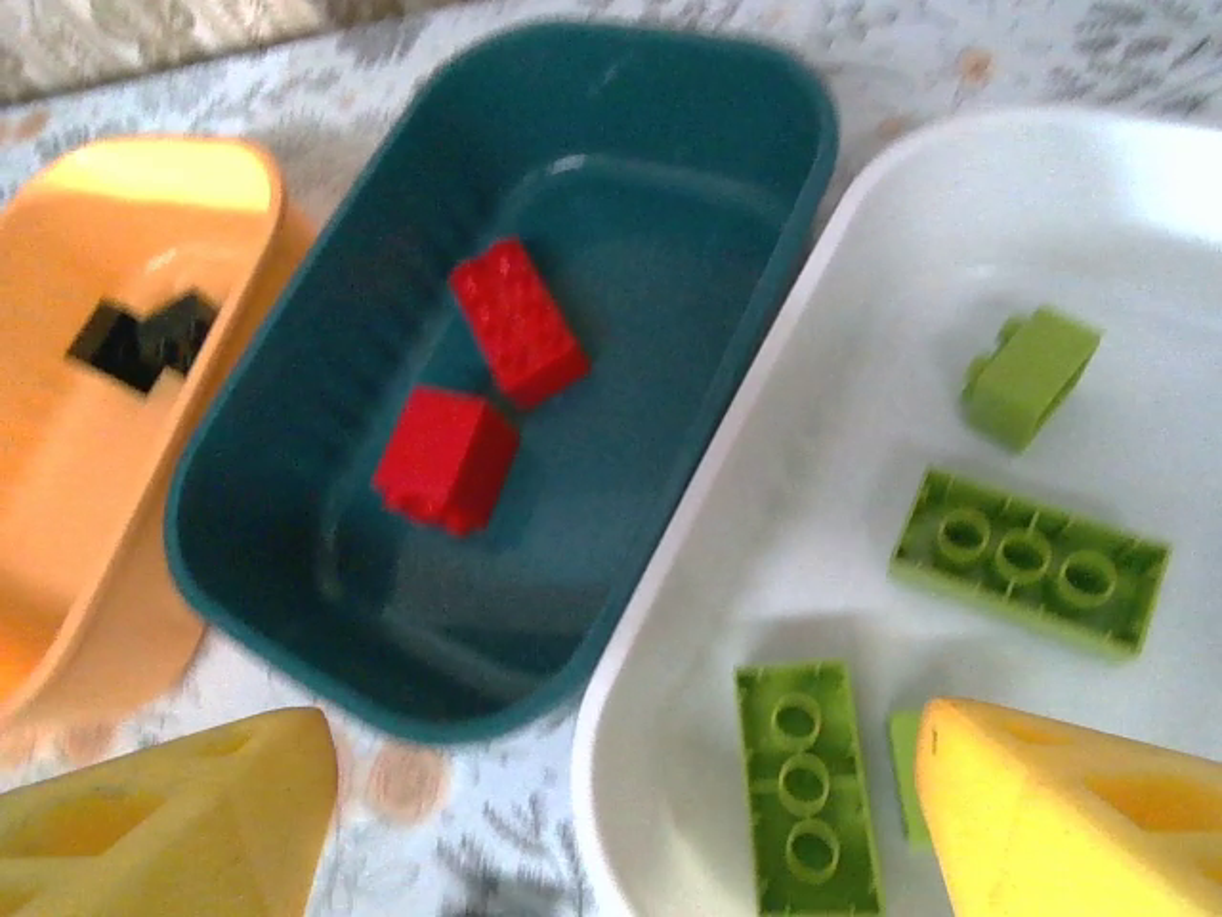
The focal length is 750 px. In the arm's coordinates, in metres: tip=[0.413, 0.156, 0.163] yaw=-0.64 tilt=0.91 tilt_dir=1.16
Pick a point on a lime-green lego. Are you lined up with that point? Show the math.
Lime-green lego: pixel (812, 831)
Going straight down, the gripper lands at: (753, 774)
Error right in the image ≈ 0.014 m
Error up in the image ≈ -0.014 m
Image right, in the arm's axes = (cos(yaw), sin(yaw)) = (cos(-0.64), sin(-0.64)) = (0.802, -0.597)
Image up, in the arm's axes = (-sin(yaw), cos(yaw)) = (0.597, 0.802)
Move = error right × image right + error up × image up = 0.014 × (0.802, -0.597) + (-0.014) × (0.597, 0.802) = (0.003, -0.020) m
New position = tip + move = (0.413, 0.156) + (0.003, -0.020) = (0.416, 0.136) m
Distance to move = √(0.003² + (-0.020)²) = 0.02022 m
Lined up (within 0.02 m)? 0.02022 ≥ 0.02, so no
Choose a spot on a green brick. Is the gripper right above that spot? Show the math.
Green brick: pixel (1062, 574)
Going straight down, the gripper lands at: (753, 774)
Error right in the image ≈ 0.087 m
Error up in the image ≈ 0.047 m
Image right, in the arm's axes = (cos(yaw), sin(yaw)) = (cos(-0.64), sin(-0.64)) = (0.802, -0.597)
Image up, in the arm's axes = (-sin(yaw), cos(yaw)) = (0.597, 0.802)
Move = error right × image right + error up × image up = 0.087 × (0.802, -0.597) + 0.047 × (0.597, 0.802) = (0.098, -0.014) m
New position = tip + move = (0.413, 0.156) + (0.098, -0.014) = (0.511, 0.142) m
Distance to move = √(0.098² + (-0.014)²) = 0.099 m
Lined up (within 0.02 m)? 0.099 ≥ 0.02, so no
